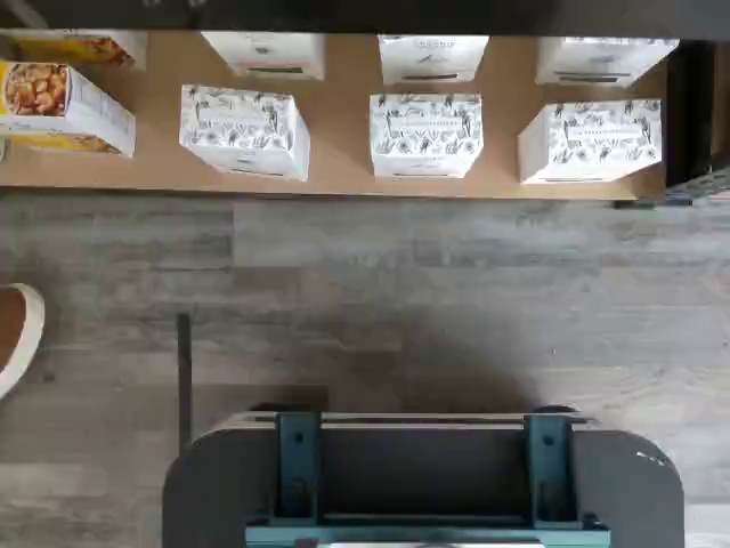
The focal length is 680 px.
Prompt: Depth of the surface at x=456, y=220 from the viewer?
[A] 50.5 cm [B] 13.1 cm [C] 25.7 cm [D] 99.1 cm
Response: D

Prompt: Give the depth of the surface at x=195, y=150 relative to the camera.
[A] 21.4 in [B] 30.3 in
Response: B

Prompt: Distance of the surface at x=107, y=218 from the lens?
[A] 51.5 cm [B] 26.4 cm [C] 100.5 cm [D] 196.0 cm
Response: C

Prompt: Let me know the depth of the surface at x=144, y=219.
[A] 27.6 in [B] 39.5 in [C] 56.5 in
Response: B

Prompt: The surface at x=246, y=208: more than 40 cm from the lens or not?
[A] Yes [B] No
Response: A

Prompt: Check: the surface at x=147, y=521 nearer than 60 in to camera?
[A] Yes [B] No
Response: A

